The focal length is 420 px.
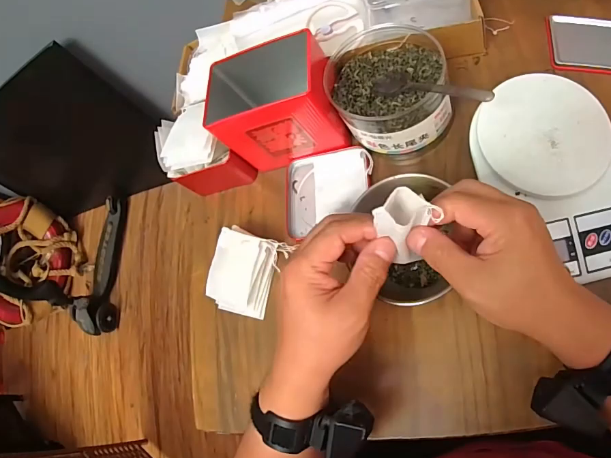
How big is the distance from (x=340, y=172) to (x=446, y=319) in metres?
0.195

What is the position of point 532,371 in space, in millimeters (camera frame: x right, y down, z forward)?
(203, 130, 324)

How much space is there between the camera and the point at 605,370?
22.5cm

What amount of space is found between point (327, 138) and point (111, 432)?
4.998 ft

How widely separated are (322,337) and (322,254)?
0.058 meters

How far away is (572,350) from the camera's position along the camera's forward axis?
0.233 metres

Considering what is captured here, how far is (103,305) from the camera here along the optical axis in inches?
55.75

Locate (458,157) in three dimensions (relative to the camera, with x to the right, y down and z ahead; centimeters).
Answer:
(15.6, -7.6, 40.9)

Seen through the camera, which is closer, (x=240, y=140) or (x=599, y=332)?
(x=599, y=332)

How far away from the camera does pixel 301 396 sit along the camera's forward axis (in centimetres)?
30.1

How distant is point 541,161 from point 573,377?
7.93 inches

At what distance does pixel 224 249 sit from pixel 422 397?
257 millimetres

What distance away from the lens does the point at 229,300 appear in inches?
17.69

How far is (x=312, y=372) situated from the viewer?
29.5 cm

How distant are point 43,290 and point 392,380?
1.408 meters

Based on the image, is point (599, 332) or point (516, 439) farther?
point (516, 439)

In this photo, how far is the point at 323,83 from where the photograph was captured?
15.59 inches

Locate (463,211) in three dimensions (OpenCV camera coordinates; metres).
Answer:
(0.104, -0.012, 0.264)

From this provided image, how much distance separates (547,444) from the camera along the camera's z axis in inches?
15.21

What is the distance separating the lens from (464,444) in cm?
43.8
